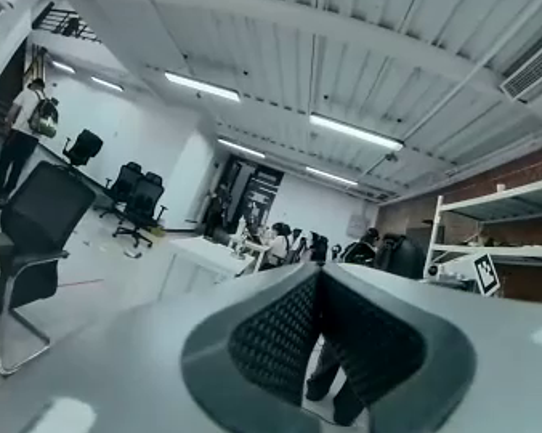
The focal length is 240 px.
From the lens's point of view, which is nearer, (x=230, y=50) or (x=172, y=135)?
(x=230, y=50)

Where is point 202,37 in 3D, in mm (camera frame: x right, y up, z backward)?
(-955, 2137, -2475)

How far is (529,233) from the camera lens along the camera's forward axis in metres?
1.527

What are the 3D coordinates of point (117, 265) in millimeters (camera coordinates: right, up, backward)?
(-1888, -679, -2961)

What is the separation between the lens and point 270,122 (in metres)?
4.332

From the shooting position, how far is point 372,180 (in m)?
4.716

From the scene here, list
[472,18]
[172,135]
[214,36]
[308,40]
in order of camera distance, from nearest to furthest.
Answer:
[472,18], [308,40], [214,36], [172,135]

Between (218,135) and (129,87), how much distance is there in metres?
2.368

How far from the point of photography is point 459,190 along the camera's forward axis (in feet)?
9.429

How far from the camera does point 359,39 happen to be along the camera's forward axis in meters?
1.433

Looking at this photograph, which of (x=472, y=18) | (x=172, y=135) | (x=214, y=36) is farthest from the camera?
(x=172, y=135)

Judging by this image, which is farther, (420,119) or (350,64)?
(420,119)

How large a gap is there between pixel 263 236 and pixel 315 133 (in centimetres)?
204.2

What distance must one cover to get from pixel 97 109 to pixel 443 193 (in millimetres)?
7429

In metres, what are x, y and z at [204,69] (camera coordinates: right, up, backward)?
(-1.127, 2.194, -3.304)

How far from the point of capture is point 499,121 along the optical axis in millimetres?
1759

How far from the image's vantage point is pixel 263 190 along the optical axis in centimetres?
513.3

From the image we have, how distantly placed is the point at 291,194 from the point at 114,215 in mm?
3691

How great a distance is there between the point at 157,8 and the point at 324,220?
4.553 m

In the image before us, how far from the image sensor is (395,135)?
305.9cm

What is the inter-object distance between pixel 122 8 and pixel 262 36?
2212mm

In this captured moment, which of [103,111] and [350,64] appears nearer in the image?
[350,64]

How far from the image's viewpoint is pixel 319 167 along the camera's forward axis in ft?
16.069
